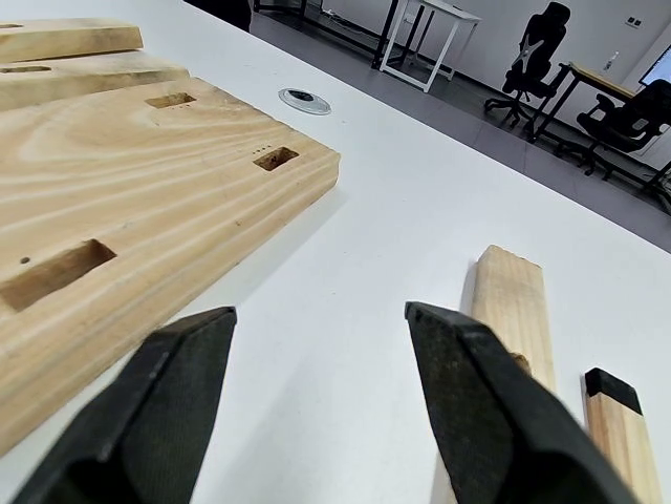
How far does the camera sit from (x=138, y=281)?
12.3 cm

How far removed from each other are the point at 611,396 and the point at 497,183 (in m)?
0.248

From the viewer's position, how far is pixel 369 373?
0.161 m

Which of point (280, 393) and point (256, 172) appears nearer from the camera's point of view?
point (280, 393)

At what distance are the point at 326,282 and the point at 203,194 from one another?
0.275ft

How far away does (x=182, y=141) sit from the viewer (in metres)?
0.200

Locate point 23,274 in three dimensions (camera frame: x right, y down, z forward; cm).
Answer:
(-11.1, 0.1, 11.3)

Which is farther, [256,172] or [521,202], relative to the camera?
[521,202]

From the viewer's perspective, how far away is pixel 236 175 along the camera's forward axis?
0.619ft

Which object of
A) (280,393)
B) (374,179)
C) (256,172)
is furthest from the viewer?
(374,179)

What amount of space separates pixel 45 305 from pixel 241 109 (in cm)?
20.3

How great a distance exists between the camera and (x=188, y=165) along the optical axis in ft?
0.604

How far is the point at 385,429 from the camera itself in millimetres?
143

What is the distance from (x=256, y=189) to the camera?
0.185 m

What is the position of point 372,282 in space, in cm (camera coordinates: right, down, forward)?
(2.5, 0.7, 20.4)

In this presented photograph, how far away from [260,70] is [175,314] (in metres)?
0.369

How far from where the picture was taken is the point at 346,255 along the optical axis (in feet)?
0.704

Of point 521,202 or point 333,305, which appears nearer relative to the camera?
point 333,305

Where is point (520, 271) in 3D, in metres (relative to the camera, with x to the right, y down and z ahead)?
(0.129, 0.000, 0.220)

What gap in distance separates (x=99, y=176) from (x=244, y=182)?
7.0cm

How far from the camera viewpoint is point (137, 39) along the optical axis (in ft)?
1.004

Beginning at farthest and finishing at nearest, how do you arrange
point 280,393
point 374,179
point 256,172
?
point 374,179 → point 256,172 → point 280,393

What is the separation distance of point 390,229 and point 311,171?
76mm
